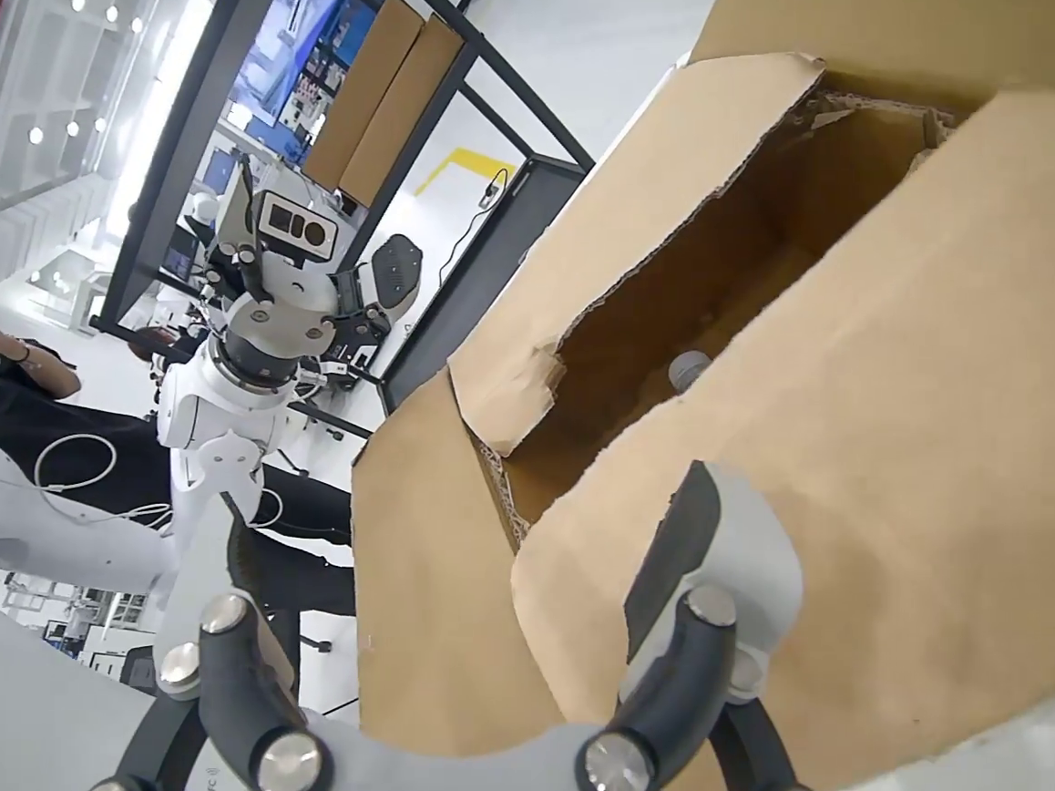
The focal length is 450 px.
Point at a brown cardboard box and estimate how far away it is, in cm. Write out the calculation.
Location: (392, 35)
Edge pixels: (315, 181), (407, 6)
Span in the image = √((407 − 315)² + (181 − 6)²) = 198 px
Actual span ≈ 30.2 cm
Distance from the camera = focal length × actual span ÷ span in the image = 450 × 30.2 ÷ 198 = 68.6 cm
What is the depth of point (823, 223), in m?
0.257
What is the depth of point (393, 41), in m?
0.638
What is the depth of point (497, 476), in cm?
25.7
